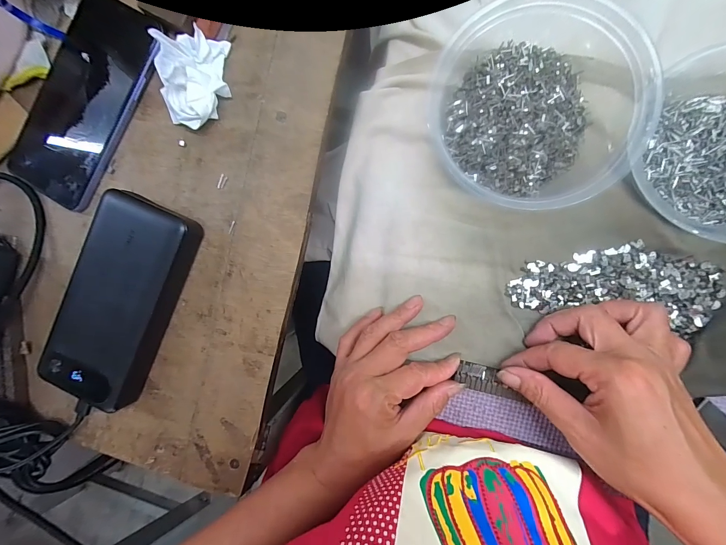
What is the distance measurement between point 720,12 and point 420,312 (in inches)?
12.07

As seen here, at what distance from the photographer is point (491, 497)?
0.195 meters

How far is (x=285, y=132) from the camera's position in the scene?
249mm

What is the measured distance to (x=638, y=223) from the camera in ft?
0.790

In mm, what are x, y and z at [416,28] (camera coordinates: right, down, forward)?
(44, -200, 271)

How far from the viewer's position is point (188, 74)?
0.227 metres

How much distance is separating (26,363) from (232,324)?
0.595 feet

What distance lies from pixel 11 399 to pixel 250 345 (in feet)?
0.672

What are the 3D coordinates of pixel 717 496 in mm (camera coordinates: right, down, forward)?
(173, 110, 161)

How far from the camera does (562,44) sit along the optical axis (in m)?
0.247

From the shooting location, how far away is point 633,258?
24.1 centimetres

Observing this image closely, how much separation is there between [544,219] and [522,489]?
0.186 meters

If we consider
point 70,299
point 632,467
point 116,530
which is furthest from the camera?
point 116,530

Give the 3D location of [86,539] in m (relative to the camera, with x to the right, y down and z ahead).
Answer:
(-0.989, 0.958, 1.180)

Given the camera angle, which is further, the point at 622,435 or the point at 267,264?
the point at 267,264

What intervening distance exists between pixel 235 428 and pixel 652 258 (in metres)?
0.338

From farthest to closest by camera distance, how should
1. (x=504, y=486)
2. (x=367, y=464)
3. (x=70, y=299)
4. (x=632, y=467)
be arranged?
(x=70, y=299) → (x=367, y=464) → (x=504, y=486) → (x=632, y=467)

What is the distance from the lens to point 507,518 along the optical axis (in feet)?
0.617

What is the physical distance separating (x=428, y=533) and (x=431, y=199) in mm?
214

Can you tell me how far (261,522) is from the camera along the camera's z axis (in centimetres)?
23.0

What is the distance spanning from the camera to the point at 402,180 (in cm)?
26.9

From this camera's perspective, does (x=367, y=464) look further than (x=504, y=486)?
Yes
